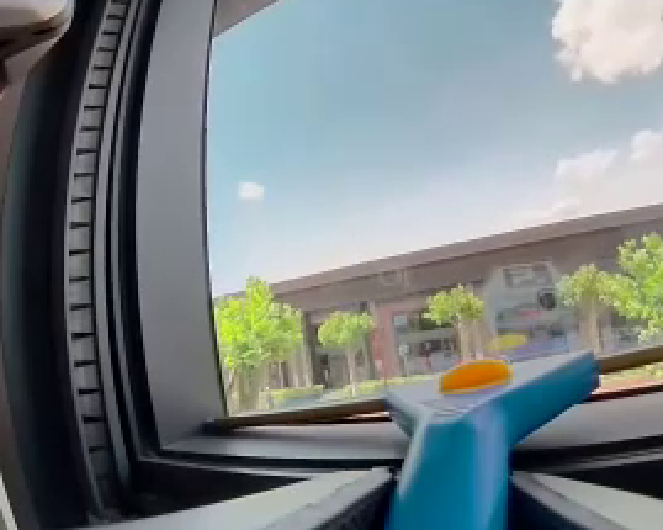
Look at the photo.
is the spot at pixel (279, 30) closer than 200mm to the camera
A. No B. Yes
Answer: A.
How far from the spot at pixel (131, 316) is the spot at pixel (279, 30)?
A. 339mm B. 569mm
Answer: A.
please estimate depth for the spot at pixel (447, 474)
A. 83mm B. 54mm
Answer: A.
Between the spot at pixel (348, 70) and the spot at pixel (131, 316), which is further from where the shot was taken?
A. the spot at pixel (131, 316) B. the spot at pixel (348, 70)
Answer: B.
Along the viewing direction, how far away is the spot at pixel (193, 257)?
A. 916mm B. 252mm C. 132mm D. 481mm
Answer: B.
